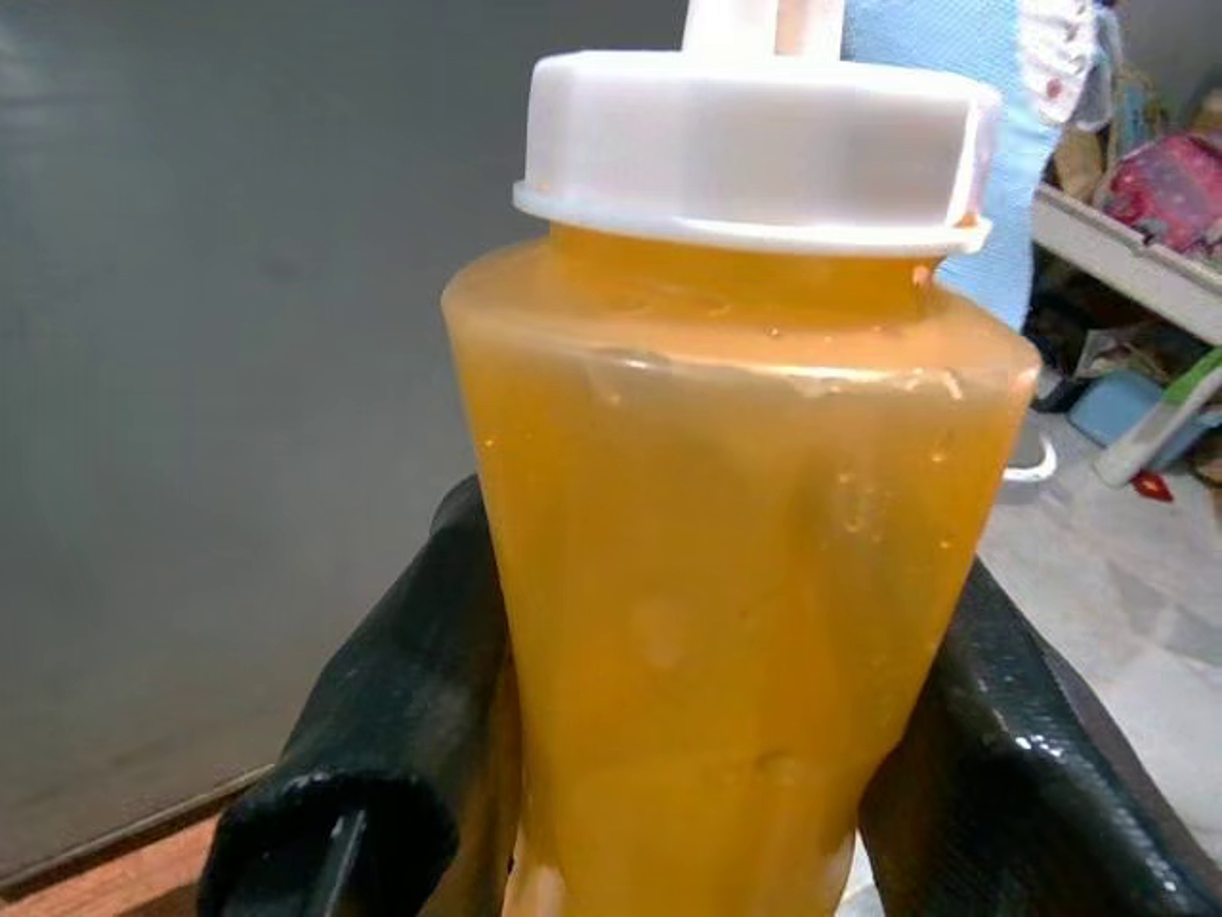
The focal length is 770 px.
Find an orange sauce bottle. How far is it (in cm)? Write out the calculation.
Location: (736, 575)
Endpoints: (482, 482), (999, 482)
Apparent span = 999 − 482 = 517 px
Actual span ≈ 4.0 cm
Depth = focal length × actual span ÷ apparent span = 770 × 4.0 ÷ 517 = 6.0 cm
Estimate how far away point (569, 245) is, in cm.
6.2
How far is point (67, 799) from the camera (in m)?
0.472
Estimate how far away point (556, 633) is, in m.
0.061
